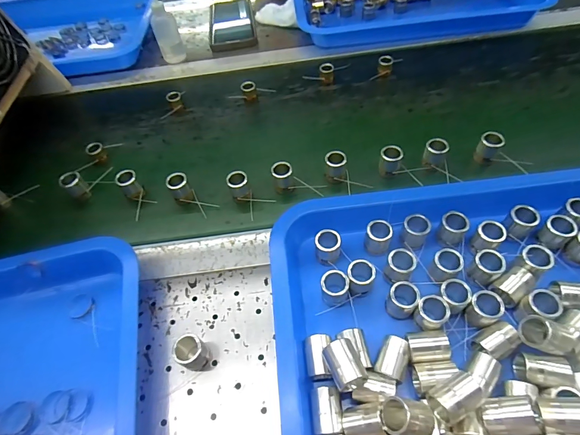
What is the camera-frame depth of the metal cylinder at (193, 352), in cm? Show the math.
Edge pixels: (172, 352), (210, 352)
True span across the line of sight ≈ 3.0 cm
Apparent span = 210 - 172 = 38 px
Focal length ≈ 350 px
Depth = focal length × true span / apparent span = 350 × 3.0 / 38 = 27.6 cm
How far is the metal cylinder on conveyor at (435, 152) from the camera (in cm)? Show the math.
Edge pixels: (435, 137), (435, 166)
True span across the line of sight ≈ 3.2 cm
Apparent span = 166 - 137 = 29 px
Depth = focal length × true span / apparent span = 350 × 3.2 / 29 = 38.6 cm
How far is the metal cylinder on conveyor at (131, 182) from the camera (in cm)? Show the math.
Edge pixels: (122, 170), (137, 200)
True span across the line of sight ≈ 3.8 cm
Apparent span = √((137 - 122)² + (200 - 170)²) = 34 px
Depth = focal length × true span / apparent span = 350 × 3.8 / 34 = 39.1 cm
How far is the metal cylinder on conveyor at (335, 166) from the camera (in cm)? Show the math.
Edge pixels: (334, 150), (334, 182)
True span across the line of sight ≈ 3.6 cm
Apparent span = 182 - 150 = 32 px
Depth = focal length × true span / apparent span = 350 × 3.6 / 32 = 39.4 cm
